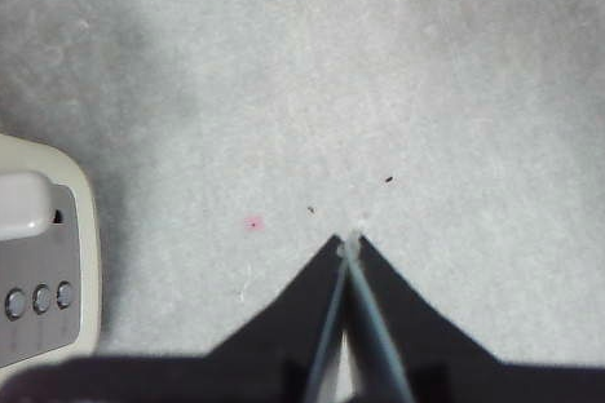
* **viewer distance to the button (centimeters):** 23.7
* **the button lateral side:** left
